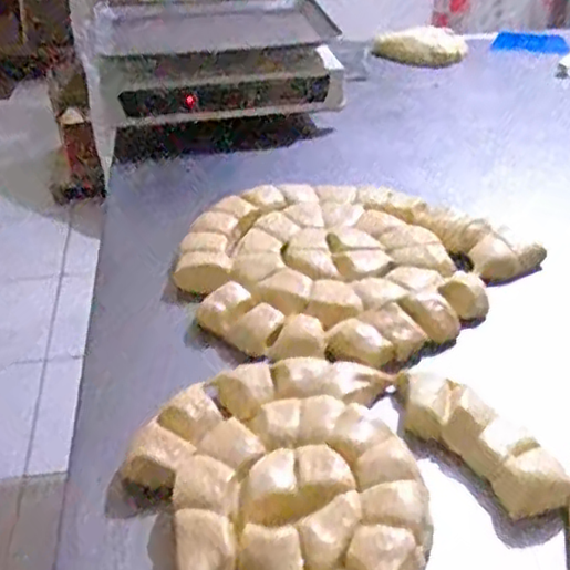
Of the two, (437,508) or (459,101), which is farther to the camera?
(459,101)

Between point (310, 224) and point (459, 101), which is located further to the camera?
point (459, 101)

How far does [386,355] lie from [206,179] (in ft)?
1.532

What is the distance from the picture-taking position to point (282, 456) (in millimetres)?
514

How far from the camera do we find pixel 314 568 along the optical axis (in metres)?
0.445

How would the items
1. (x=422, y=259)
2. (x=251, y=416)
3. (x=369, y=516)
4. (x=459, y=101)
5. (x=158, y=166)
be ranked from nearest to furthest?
(x=369, y=516) → (x=251, y=416) → (x=422, y=259) → (x=158, y=166) → (x=459, y=101)

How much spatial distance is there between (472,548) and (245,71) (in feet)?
2.281

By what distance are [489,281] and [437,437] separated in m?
0.232

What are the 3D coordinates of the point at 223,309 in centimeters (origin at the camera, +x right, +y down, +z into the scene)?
(-5.4, 2.1, 65.7)

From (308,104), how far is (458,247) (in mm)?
365

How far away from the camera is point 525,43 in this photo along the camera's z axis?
1.381 meters

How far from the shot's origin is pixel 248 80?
0.992m

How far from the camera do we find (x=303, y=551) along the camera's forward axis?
451 millimetres

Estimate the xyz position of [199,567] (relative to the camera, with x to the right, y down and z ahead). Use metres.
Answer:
(-0.051, 0.167, 0.445)

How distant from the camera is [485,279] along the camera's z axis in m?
0.728

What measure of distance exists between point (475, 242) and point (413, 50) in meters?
0.635

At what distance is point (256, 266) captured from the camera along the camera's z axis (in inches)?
28.12

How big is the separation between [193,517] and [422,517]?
143 millimetres

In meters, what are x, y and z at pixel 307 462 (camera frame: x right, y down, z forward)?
(0.015, 0.120, 0.510)

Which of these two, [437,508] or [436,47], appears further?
[436,47]

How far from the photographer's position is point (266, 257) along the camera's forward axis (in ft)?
2.382

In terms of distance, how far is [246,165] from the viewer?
1.012m

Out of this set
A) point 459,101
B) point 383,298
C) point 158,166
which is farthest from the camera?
point 459,101
